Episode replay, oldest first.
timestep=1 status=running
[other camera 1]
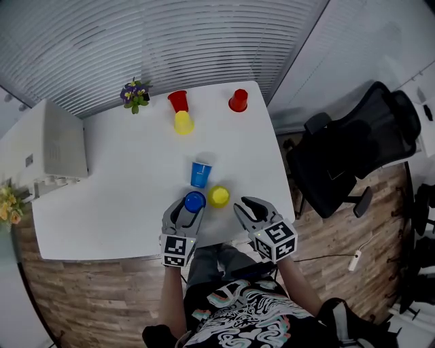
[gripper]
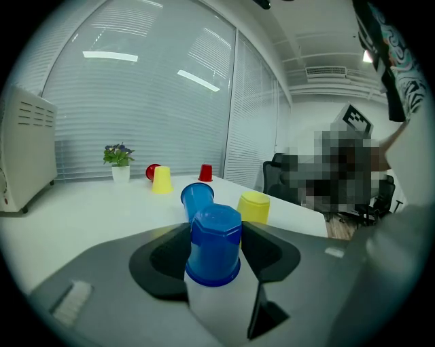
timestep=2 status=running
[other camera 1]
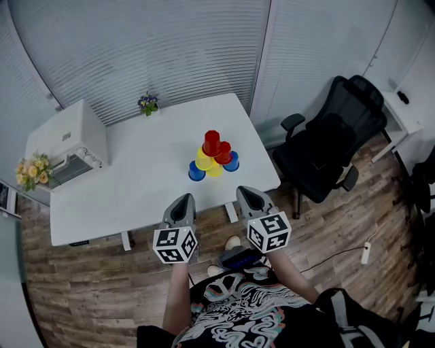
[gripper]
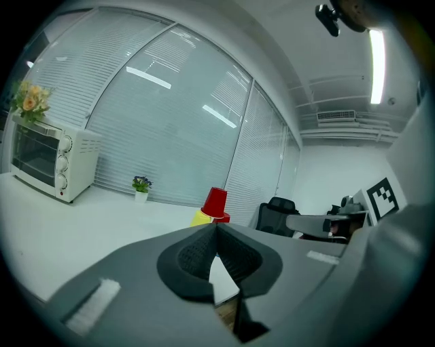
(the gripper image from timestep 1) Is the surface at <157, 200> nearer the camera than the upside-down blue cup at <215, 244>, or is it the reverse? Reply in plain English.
Between the surface at <157, 200> and the upside-down blue cup at <215, 244>, the one closer to the camera is the upside-down blue cup at <215, 244>.
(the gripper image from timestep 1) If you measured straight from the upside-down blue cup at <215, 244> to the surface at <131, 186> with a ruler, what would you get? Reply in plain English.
Between the upside-down blue cup at <215, 244> and the surface at <131, 186>, the distance is 37.3 centimetres.
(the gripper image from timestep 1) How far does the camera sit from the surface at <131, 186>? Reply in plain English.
Measured from the camera, the surface at <131, 186> is 29.5 centimetres away.
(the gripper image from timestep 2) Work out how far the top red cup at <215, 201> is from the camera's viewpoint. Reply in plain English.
The camera depth at the top red cup at <215, 201> is 28.1 centimetres.
